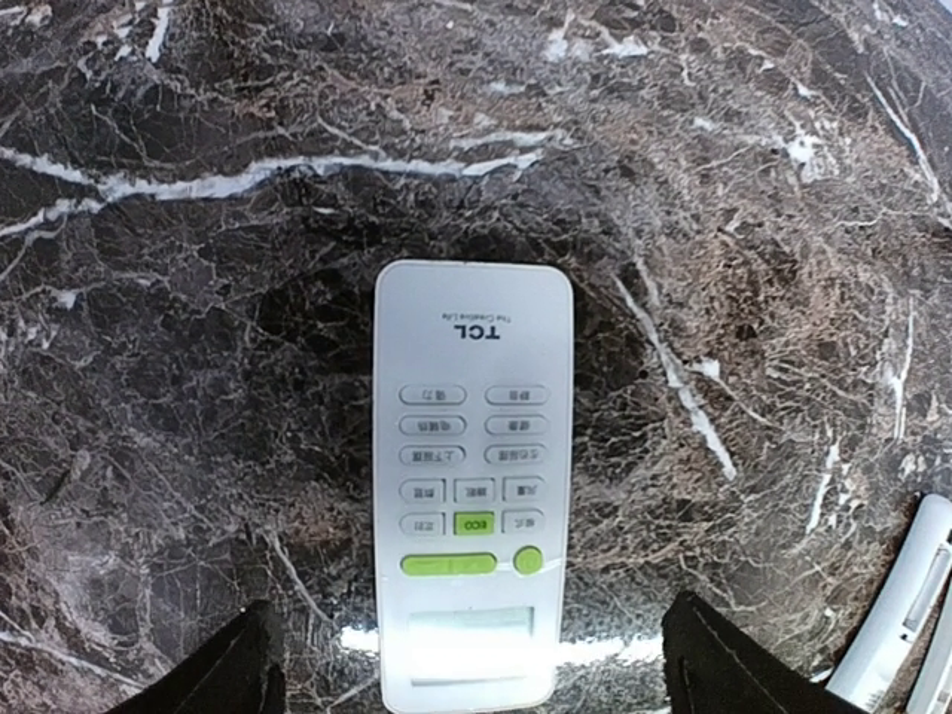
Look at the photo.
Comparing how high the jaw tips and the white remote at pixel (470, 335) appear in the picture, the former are lower.
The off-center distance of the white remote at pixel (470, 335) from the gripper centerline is 0.1 cm to the left.
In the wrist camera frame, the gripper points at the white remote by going up.
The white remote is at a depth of 13.6 cm.
